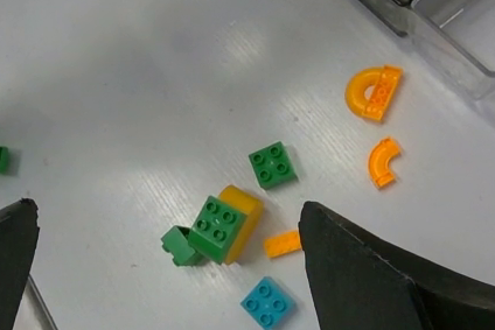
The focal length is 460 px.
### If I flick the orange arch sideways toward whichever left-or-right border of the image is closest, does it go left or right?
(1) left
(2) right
(2)

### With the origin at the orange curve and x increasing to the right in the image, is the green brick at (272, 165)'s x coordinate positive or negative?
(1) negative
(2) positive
(1)

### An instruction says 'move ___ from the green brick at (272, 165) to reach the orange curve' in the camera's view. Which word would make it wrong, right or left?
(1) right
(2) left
(2)

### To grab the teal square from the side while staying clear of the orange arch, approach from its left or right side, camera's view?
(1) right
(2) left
(2)

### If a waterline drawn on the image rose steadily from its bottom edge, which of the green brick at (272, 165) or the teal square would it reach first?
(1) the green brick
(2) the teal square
(2)

